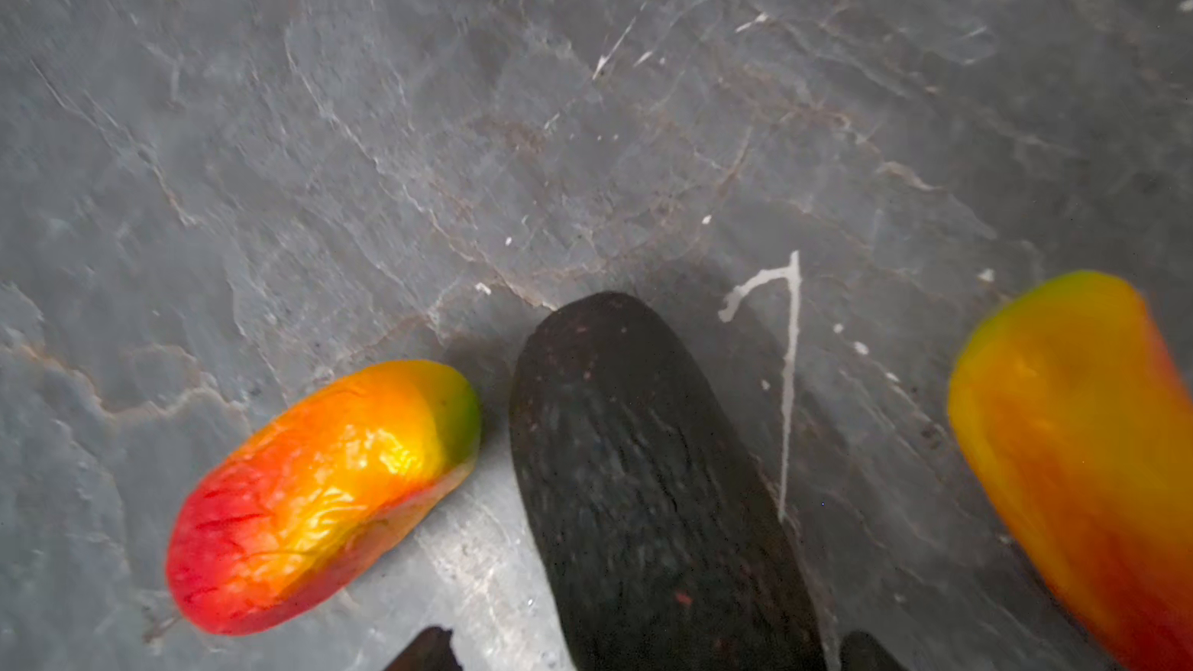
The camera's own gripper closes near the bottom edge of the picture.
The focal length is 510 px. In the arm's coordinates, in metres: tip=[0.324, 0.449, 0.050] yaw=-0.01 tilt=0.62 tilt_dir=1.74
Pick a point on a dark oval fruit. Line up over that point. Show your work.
Dark oval fruit: pixel (661, 520)
Going straight down, the gripper lands at: (666, 652)
Gap right in the image: about 0.000 m
Gap up in the image: about 0.024 m
Image right, in the arm's axes = (cos(yaw), sin(yaw)) = (cos(-0.01), sin(-0.01)) = (1.000, -0.010)
Image up, in the arm's axes = (-sin(yaw), cos(yaw)) = (0.010, 1.000)
Move = gap right * image right + gap up * image up = 0.000 * (1.000, -0.010) + 0.024 * (0.010, 1.000) = (0.000, 0.024) m
New position = tip + move = (0.324, 0.449) + (0.000, 0.024) = (0.324, 0.473) m
Length of the move = sqrt(0.000^2 + 0.024^2) = 0.024 m
Already lined up (within 0.02 m)? 0.024 >= 0.02, so no
